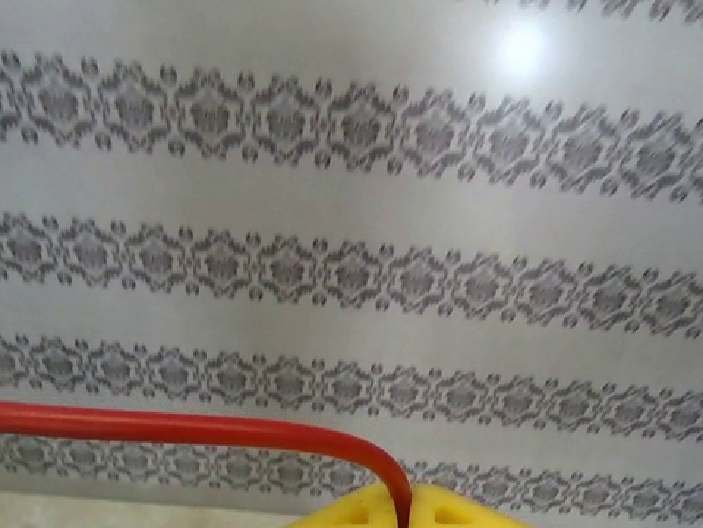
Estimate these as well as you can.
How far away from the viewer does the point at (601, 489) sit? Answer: 0.632 m.
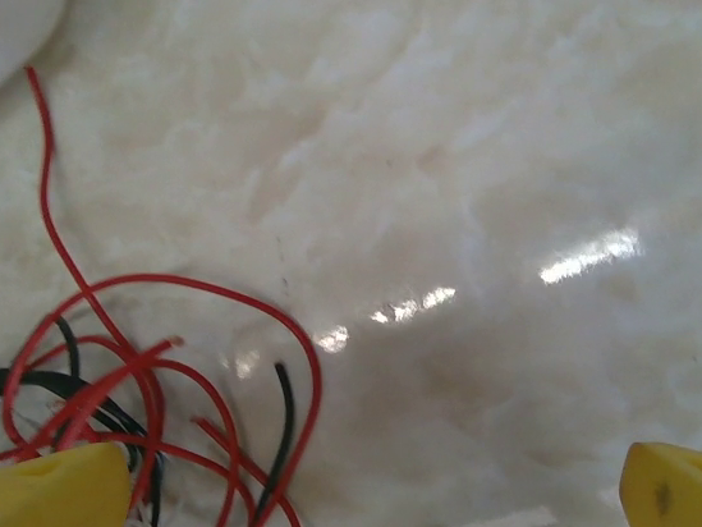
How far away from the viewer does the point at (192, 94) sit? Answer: 0.211 m.
